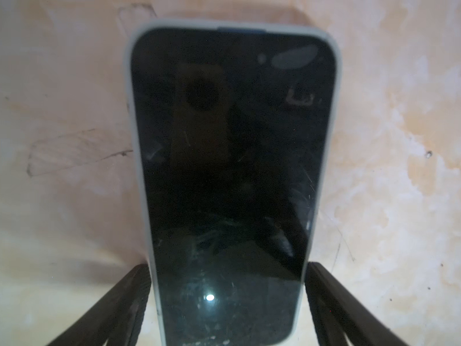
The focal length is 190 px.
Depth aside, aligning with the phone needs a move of 0.1 centimetres right and 3.2 centimetres up.
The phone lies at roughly 8.0 centimetres from the camera.
